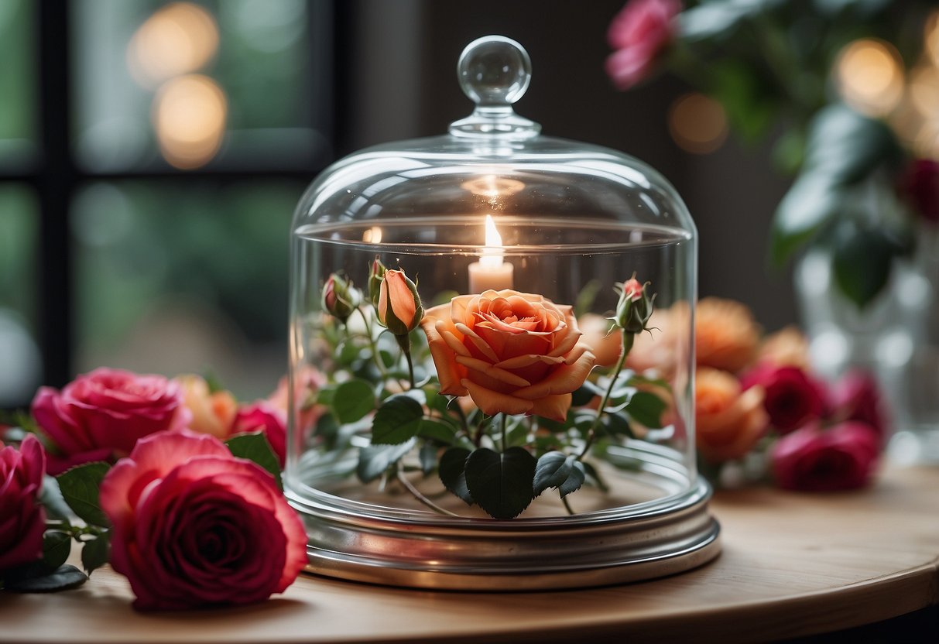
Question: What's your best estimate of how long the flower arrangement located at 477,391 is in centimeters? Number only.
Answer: 17.2

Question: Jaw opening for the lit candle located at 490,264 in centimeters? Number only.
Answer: 2.2

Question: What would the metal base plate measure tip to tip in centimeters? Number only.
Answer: 20.1

